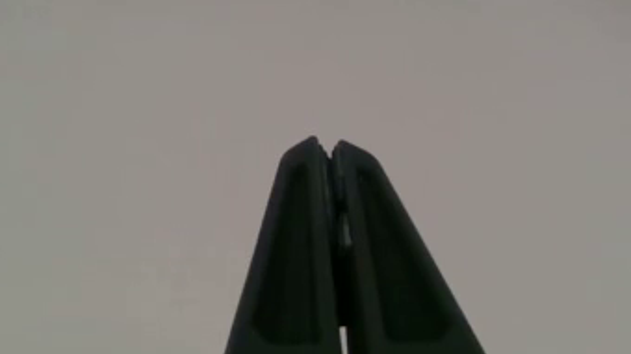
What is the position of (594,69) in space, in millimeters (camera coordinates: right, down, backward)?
(248, -96, -551)

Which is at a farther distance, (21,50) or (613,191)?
(21,50)

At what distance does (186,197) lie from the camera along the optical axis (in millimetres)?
430

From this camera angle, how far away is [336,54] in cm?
57.3

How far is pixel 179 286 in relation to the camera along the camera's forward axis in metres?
0.37

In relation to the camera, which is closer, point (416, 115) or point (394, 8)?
point (416, 115)

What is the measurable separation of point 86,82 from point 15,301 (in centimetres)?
23.7

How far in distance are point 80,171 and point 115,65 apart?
14.8 centimetres

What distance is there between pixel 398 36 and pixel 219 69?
0.18 metres

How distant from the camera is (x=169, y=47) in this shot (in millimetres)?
581

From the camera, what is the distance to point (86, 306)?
360 millimetres

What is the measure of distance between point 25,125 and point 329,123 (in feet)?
0.83

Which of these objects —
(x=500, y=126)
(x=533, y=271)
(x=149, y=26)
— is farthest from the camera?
(x=149, y=26)

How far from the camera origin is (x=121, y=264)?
38.5 cm

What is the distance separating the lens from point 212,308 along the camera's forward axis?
0.36 meters

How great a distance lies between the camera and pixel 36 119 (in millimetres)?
496

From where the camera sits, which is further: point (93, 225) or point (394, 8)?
point (394, 8)

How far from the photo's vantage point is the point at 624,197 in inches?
17.15

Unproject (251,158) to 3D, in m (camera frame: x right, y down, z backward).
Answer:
(-0.050, -0.014, -0.460)

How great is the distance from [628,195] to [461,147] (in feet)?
0.39

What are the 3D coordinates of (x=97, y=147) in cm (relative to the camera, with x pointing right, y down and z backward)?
(-17.3, -2.3, -46.9)

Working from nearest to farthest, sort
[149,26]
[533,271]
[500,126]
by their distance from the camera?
[533,271]
[500,126]
[149,26]

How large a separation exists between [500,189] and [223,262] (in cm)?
20.2
